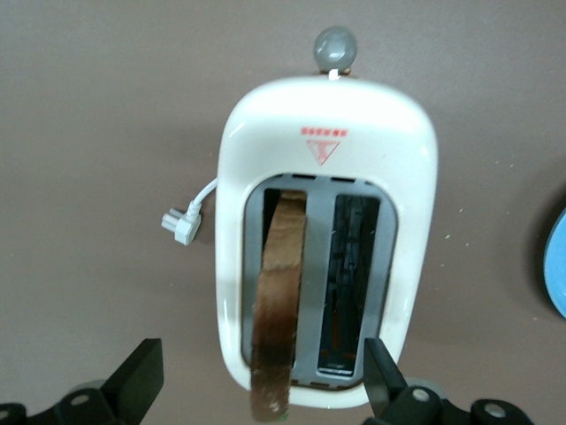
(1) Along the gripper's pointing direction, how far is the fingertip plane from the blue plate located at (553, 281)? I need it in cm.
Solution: 17.3
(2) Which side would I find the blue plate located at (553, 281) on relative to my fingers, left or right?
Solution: right
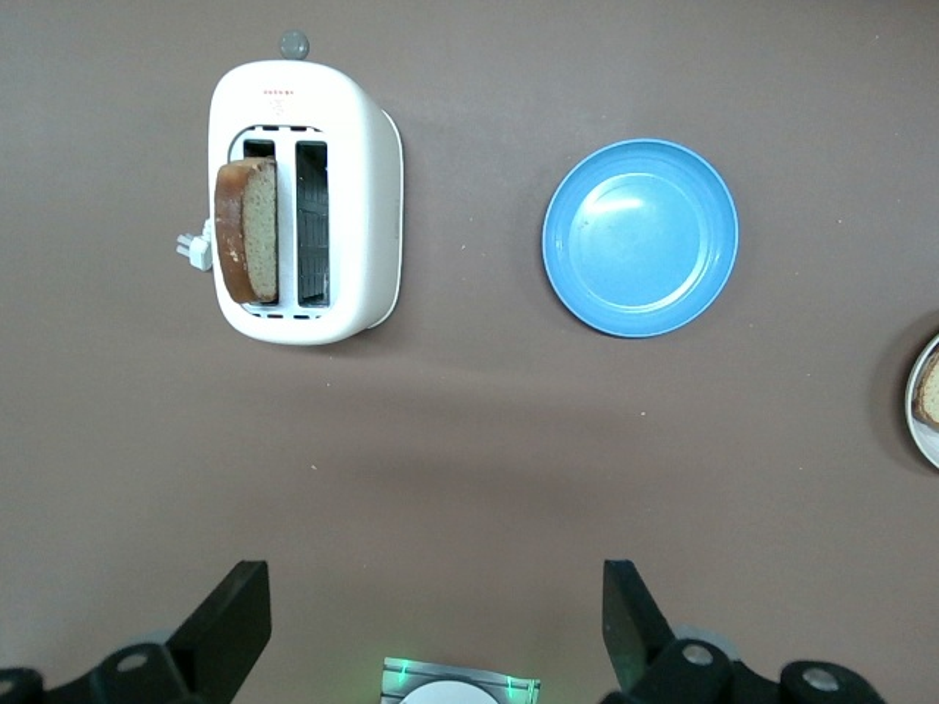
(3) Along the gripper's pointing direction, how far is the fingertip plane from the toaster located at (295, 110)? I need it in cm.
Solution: 28.9
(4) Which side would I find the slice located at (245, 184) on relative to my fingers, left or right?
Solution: left
